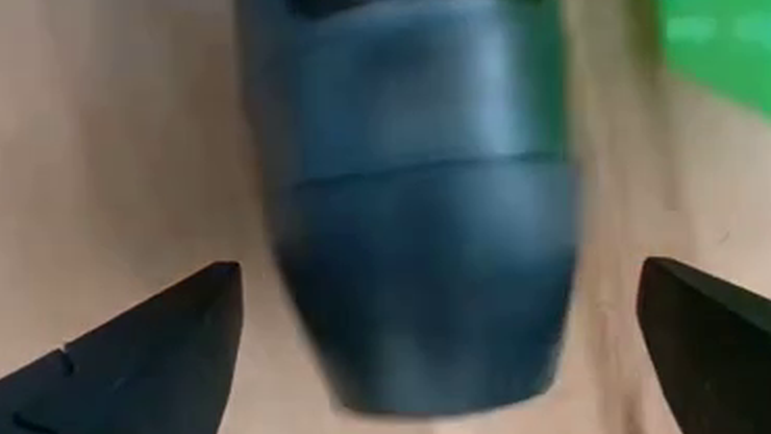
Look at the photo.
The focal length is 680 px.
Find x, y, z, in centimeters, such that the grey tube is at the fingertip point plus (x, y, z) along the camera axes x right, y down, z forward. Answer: (-0.9, -2.6, -3.2)
